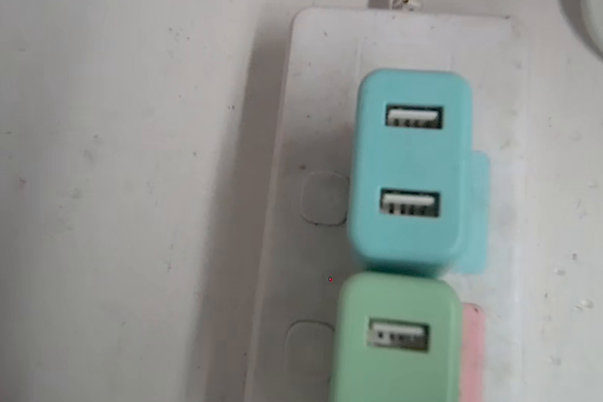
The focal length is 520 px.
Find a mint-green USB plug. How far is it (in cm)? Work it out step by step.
Position in the image: (397, 333)
Endpoints: (332, 387), (458, 392)
Size in the image = √((458 − 332)² + (392 − 387)²) = 126 px
Real size ≈ 2.5 cm
Depth = focal length × real size ÷ size in the image = 520 × 2.5 ÷ 126 = 10.3 cm
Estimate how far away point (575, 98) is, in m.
0.19
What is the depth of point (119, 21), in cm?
21.3
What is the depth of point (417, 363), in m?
0.10
